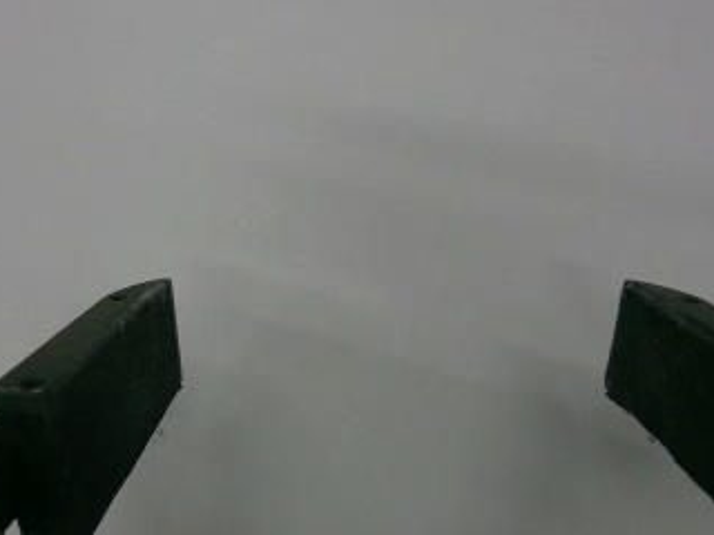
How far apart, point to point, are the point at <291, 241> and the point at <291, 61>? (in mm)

71

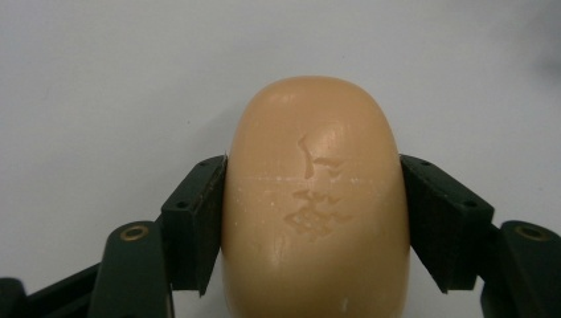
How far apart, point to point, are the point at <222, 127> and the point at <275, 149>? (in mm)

70

